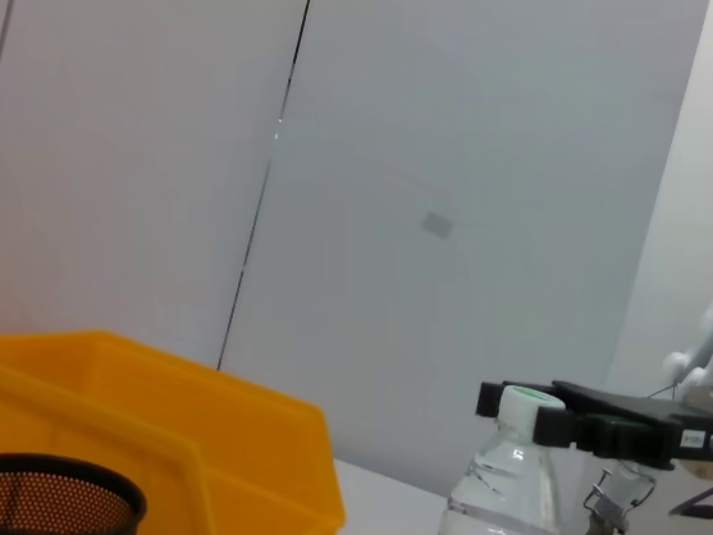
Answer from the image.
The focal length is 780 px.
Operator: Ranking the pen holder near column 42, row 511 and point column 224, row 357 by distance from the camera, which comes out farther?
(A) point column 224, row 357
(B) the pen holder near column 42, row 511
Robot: (A)
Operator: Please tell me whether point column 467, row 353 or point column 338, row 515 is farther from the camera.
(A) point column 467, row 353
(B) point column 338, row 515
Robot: (A)
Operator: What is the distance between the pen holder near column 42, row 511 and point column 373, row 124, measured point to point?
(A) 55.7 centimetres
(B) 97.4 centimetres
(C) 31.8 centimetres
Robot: (A)
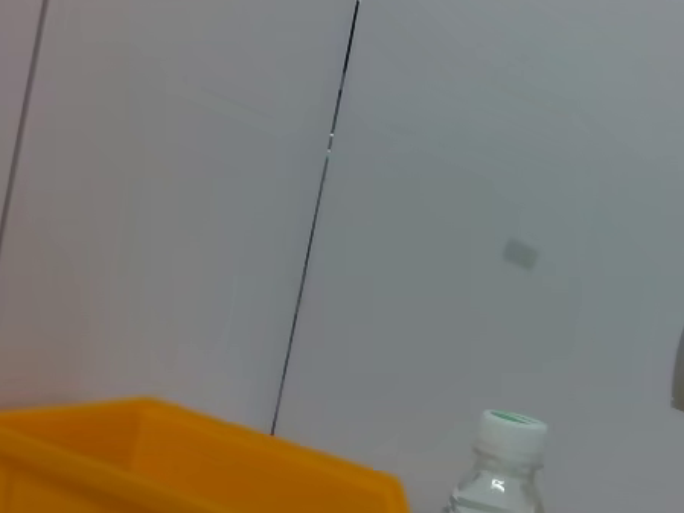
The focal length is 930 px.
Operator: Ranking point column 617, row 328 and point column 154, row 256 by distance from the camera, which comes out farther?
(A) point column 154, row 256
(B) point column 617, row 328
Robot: (B)
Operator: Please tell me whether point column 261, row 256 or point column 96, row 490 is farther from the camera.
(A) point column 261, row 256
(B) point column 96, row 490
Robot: (A)
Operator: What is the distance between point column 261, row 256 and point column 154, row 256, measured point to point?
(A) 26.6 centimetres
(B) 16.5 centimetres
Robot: (B)
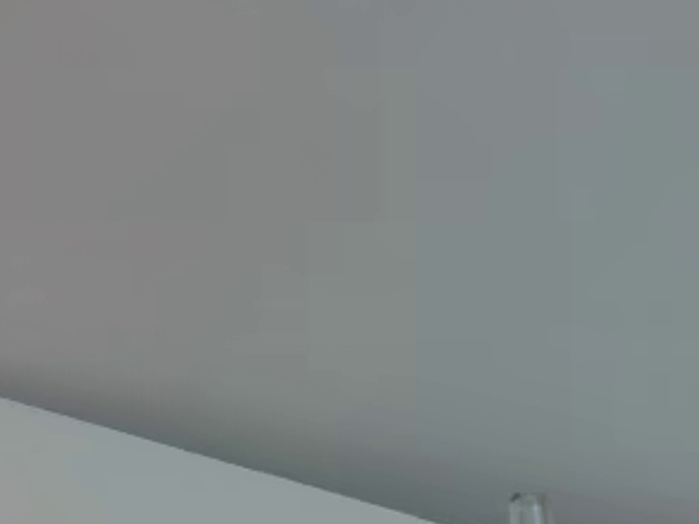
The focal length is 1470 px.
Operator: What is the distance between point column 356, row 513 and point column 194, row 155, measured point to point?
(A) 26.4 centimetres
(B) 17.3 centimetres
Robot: (B)
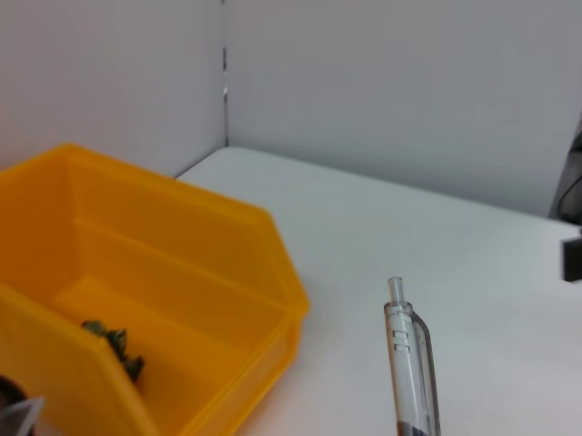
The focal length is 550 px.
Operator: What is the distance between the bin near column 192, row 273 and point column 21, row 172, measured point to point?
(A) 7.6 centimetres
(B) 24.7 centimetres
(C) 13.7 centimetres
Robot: (C)
